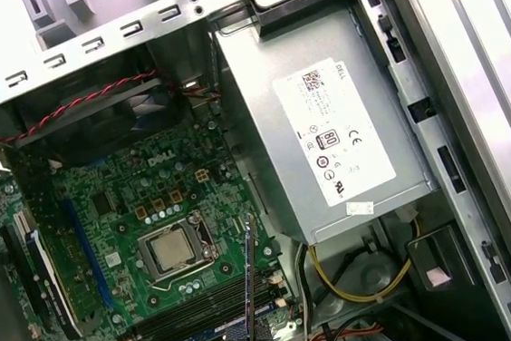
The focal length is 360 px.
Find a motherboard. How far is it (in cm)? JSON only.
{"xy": [121, 248], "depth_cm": 34.2}
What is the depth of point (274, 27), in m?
0.202
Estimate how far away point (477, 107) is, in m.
0.183
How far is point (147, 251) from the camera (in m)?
0.338
